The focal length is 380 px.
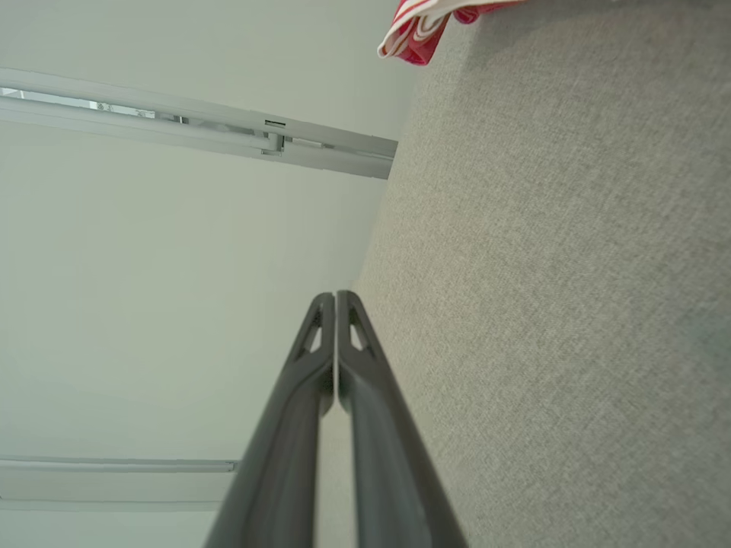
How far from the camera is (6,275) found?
0.664m

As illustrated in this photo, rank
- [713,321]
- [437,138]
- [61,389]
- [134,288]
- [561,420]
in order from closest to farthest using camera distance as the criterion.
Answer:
[713,321], [561,420], [437,138], [134,288], [61,389]

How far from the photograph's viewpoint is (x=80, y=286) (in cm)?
71.4

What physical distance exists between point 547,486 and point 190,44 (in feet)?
2.266

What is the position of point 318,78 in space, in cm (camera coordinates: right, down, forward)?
(-7.9, -32.8, 62.0)

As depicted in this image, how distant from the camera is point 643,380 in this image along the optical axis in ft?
0.454

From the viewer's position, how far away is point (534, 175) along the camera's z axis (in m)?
0.195

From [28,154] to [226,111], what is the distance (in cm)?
35.1

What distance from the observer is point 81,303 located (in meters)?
0.734

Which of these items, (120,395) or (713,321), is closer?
(713,321)

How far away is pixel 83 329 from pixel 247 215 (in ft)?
1.536

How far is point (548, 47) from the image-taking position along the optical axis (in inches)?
7.71

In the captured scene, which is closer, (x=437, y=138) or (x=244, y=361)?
(x=437, y=138)

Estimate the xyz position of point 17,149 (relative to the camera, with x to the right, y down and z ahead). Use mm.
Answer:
(-590, -213, 559)

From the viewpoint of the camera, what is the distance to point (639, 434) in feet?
0.453

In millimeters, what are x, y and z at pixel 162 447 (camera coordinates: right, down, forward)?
(-593, 512, 1033)

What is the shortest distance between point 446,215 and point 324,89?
0.473 meters

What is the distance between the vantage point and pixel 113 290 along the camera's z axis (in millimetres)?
736

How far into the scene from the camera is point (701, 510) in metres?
0.119

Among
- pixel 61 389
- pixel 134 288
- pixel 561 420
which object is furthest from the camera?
pixel 61 389

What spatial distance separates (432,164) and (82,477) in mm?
1326

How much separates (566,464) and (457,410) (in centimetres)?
7.4

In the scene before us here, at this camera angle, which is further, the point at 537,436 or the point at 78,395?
the point at 78,395
